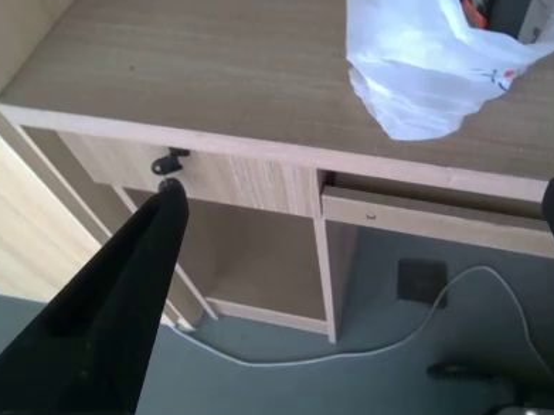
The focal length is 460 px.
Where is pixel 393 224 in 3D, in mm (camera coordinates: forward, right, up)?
(515, 133, -20)

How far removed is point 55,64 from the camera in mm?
504

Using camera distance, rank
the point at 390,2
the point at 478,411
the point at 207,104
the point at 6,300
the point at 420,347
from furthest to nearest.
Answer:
1. the point at 6,300
2. the point at 420,347
3. the point at 478,411
4. the point at 207,104
5. the point at 390,2

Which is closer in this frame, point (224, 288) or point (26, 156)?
point (26, 156)

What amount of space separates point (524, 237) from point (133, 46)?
18.43 inches

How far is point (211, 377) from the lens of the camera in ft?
3.330

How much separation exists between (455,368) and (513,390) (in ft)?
0.403

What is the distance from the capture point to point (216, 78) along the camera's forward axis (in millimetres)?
467

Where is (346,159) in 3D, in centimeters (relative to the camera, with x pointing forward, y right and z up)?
(40.5, 6.2, 4.2)

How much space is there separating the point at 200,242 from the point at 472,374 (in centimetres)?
62.3

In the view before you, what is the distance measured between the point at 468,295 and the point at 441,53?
32.65 inches

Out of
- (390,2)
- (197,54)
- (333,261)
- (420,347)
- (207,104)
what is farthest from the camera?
(420,347)

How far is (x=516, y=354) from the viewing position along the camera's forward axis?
93.7 cm

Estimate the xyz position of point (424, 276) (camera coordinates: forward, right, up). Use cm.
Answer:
(104.6, 34.5, -16.4)

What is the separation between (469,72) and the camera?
0.344m

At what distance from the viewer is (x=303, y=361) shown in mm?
998

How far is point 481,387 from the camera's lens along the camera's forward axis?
91.5cm

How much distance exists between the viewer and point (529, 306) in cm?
98.5

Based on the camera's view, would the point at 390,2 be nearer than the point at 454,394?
Yes

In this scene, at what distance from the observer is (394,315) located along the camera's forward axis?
1.019 meters

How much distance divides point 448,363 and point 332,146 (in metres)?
0.741

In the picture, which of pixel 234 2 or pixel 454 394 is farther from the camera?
pixel 454 394

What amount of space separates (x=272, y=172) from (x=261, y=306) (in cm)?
53.8
